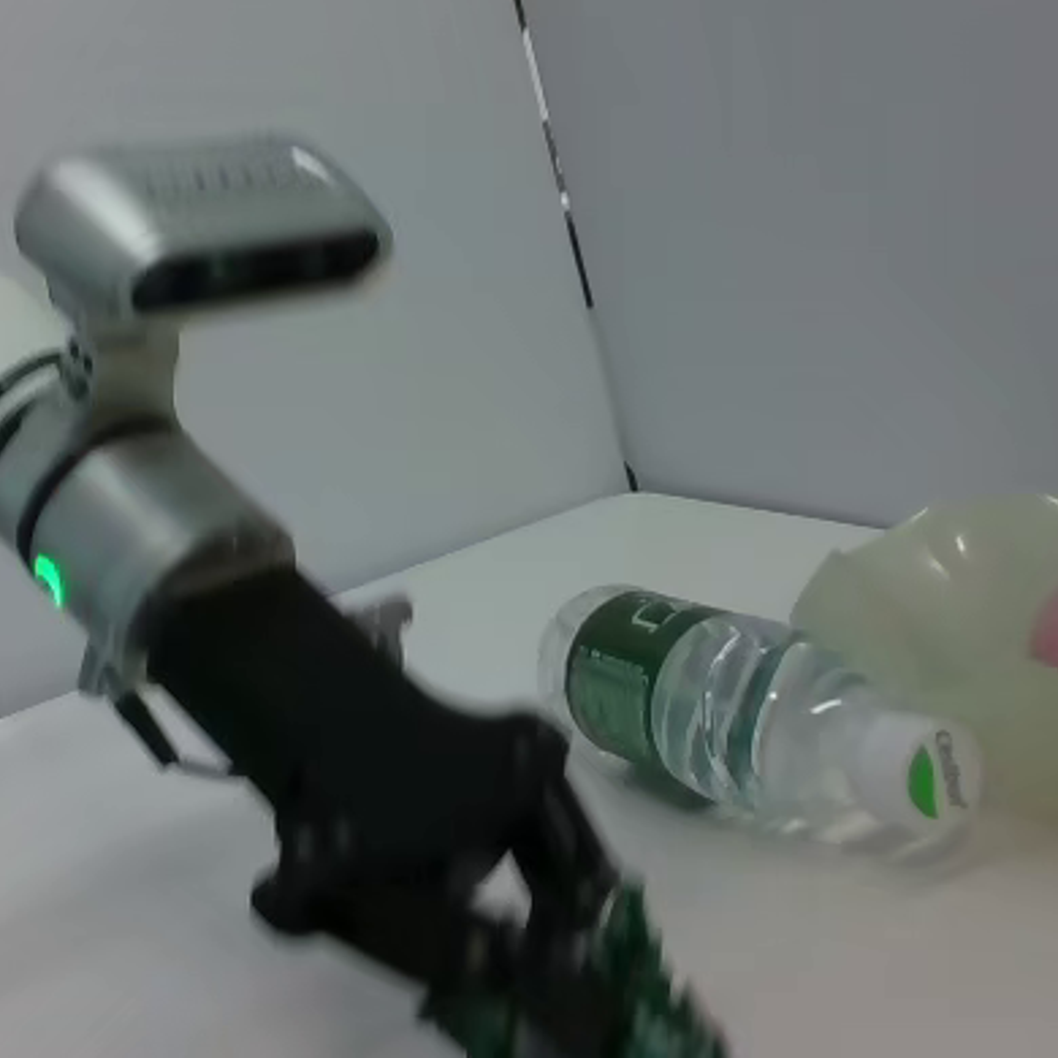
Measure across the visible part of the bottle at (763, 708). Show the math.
Physical size ≈ 6.2 cm
Edges: (733, 822), (786, 625)
Apparent size = √((786 - 733)² + (822 - 625)²) = 204 px
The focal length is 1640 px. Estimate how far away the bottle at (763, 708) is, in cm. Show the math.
Distance from the camera = focal length · physical size / apparent size = 1640 · 6.2 / 204 = 49.8 cm
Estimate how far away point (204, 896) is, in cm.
57.5
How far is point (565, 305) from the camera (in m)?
0.971
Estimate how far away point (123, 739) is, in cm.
76.9
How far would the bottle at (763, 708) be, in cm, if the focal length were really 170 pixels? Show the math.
Distance from the camera = focal length · physical size / apparent size = 170 · 6.2 / 204 = 5.2 cm
